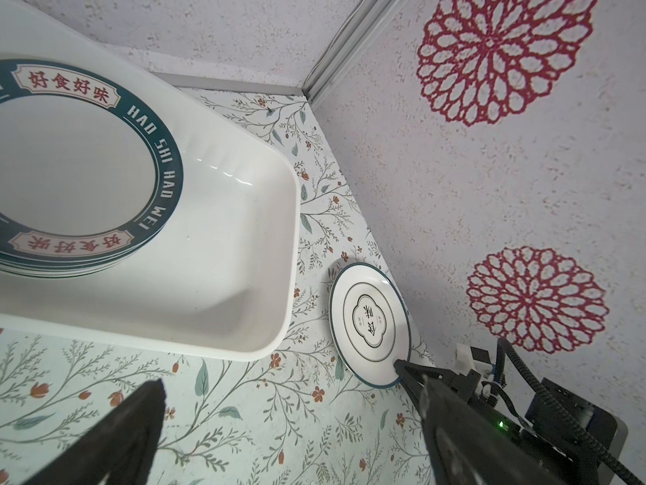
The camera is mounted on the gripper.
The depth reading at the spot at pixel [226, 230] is 33.1cm.
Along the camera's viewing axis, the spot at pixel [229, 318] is 30.1cm out.
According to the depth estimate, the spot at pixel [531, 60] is 39.8cm from the camera.
